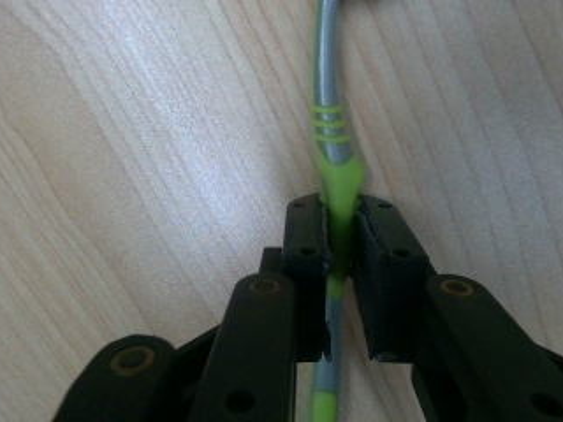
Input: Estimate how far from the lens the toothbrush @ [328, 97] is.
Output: Approximately 3.8in.
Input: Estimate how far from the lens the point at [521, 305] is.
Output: Approximately 4.4in.
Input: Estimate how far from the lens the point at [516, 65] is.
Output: Approximately 3.7in.
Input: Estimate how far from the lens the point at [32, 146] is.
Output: Approximately 4.3in.
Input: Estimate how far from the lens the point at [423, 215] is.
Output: Approximately 4.2in.
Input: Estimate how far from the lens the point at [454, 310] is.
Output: Approximately 2.5in.
